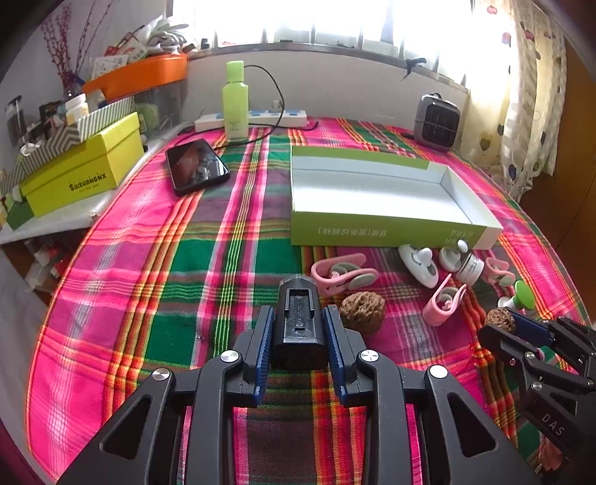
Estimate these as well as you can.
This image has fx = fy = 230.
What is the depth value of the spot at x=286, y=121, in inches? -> approx. 17 inches
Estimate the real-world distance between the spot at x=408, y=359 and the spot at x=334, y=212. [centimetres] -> approx. 12 centimetres
